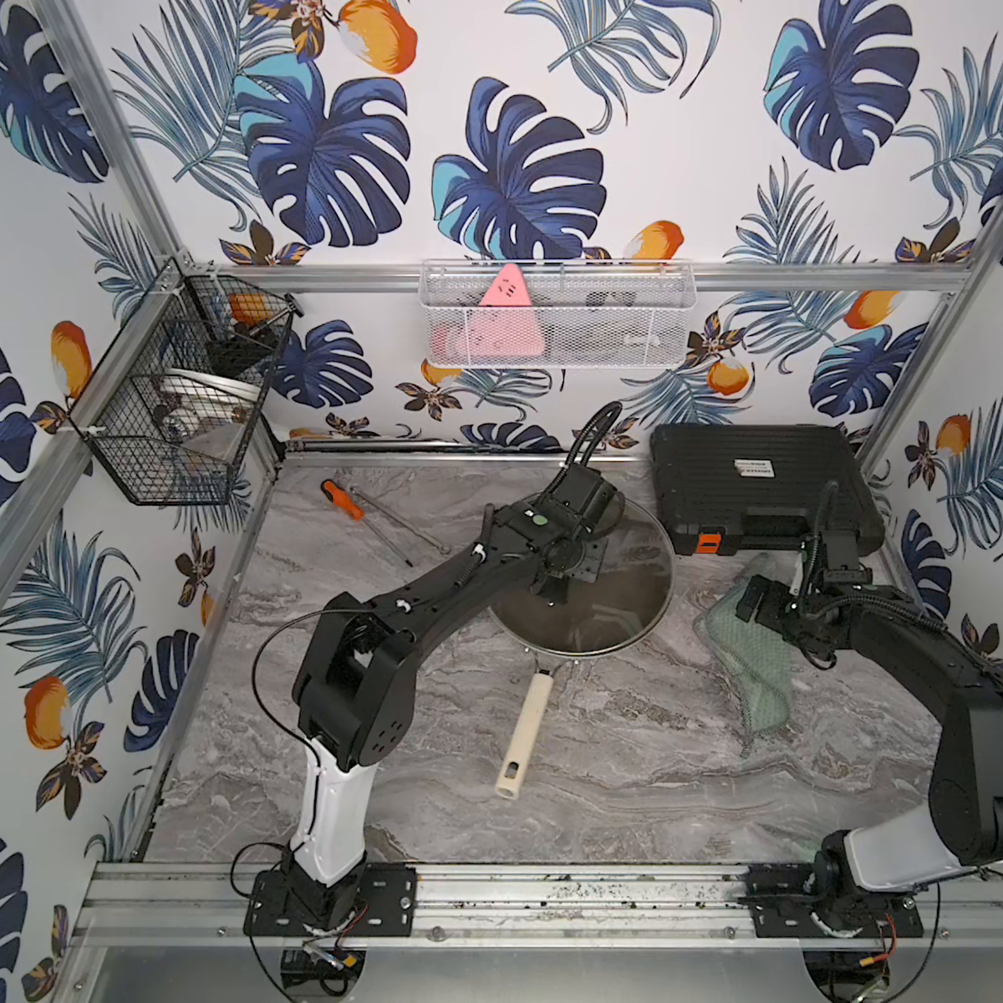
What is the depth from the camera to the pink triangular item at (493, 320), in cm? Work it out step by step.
Edge pixels: (493, 282), (493, 358)
True span ≈ 10.7 cm
Span in the image = 358 - 282 = 76 px
Focal length ≈ 620 px
Depth = focal length * true span / span in the image = 620 * 10.7 / 76 = 87.3 cm
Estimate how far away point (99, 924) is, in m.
0.75
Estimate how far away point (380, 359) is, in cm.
109.9
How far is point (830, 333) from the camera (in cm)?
105.2
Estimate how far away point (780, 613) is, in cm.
84.2
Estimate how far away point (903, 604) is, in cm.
64.4
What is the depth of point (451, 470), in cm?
122.9
